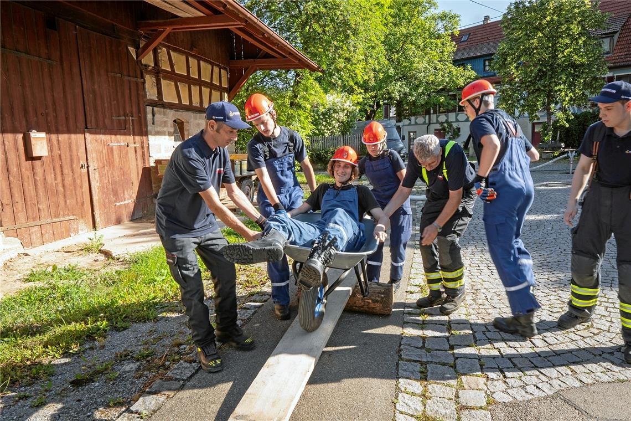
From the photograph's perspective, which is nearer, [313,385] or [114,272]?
[313,385]

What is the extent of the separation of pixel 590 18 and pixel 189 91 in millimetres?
20315

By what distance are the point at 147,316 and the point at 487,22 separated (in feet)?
137

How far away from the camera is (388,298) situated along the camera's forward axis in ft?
11.5

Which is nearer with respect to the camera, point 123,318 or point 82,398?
point 82,398

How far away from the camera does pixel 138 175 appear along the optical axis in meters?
7.93

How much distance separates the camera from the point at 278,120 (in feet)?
39.4

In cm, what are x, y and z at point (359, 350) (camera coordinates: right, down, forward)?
(33, 106, 300)

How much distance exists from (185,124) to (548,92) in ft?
63.2

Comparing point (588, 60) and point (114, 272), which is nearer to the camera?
point (114, 272)

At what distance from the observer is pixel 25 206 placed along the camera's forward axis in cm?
553

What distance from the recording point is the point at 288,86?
13.1m

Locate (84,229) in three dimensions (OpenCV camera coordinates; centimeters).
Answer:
(-381, 31, 656)

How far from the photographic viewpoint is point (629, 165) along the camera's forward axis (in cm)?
287

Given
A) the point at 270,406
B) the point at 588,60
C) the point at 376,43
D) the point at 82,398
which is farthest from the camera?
the point at 588,60

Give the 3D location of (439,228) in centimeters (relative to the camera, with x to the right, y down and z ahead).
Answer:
(105, 15, 337)

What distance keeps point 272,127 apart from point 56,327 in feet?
8.30

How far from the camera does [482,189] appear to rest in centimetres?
309

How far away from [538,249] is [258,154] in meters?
4.17

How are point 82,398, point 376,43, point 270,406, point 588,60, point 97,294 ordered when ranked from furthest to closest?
point 588,60
point 376,43
point 97,294
point 82,398
point 270,406

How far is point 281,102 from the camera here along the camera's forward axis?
12.3 metres

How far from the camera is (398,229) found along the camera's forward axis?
3.95m

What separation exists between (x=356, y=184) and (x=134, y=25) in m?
6.36
